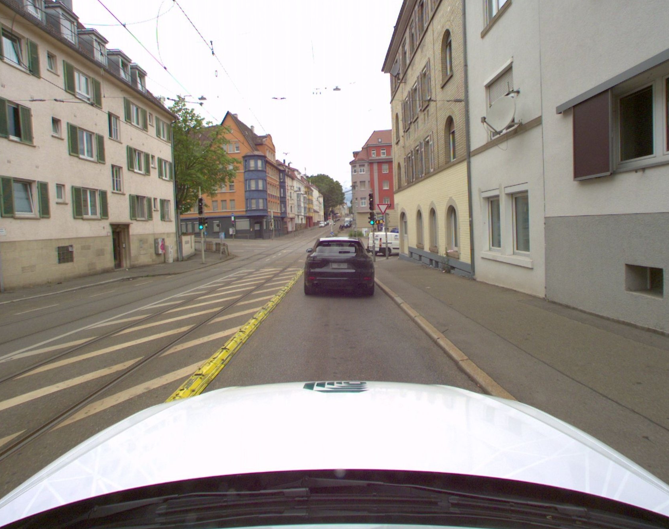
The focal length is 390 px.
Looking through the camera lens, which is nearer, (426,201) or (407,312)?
(407,312)

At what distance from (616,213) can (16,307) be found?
14.0 meters

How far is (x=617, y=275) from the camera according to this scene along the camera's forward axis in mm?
5874

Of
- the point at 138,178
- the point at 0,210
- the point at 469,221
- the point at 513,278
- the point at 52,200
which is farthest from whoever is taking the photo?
the point at 138,178

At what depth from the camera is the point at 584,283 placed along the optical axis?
21.7 ft

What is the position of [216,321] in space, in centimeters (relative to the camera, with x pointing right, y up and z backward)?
(-225, -106, -742)

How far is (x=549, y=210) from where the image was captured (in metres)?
7.54

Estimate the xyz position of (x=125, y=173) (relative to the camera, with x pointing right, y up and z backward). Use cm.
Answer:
(-1235, 534, -2225)

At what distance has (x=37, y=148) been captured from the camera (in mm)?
15491

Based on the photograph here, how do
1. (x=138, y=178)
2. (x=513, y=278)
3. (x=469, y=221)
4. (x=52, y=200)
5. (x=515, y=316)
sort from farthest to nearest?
(x=138, y=178)
(x=52, y=200)
(x=469, y=221)
(x=513, y=278)
(x=515, y=316)

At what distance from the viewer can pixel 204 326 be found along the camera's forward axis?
23.1 feet

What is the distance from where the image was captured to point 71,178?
1766 cm

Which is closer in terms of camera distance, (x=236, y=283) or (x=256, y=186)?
(x=236, y=283)

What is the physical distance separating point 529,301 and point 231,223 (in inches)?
2495

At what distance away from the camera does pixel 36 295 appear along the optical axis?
42.2 ft

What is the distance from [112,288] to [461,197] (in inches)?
521

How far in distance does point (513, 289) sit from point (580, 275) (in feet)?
9.36

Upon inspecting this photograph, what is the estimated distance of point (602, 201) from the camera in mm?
6072

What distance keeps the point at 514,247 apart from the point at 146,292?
1092 cm

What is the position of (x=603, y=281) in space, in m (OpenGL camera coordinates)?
(4.26, -0.26, -6.20)

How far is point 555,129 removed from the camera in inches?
280

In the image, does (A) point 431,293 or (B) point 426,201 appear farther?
(B) point 426,201

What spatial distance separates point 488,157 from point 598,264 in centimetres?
515
